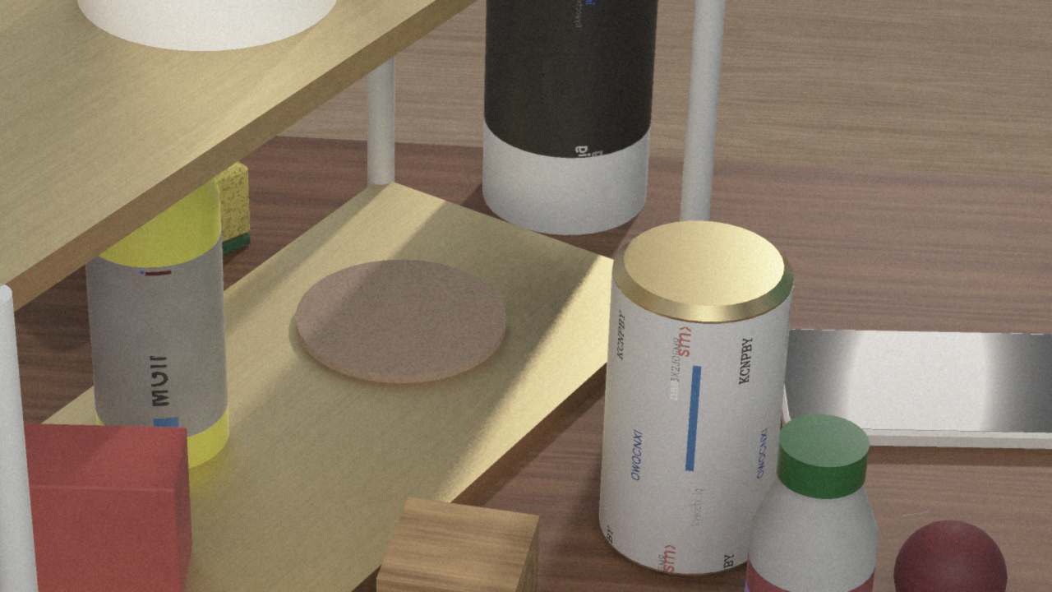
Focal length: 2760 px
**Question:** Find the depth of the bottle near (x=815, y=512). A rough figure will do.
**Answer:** That's 91 cm.

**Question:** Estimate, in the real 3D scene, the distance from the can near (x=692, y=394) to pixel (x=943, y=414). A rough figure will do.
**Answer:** It comes to 17 cm.

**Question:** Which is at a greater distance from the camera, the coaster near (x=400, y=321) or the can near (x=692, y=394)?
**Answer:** The coaster is the farther one.

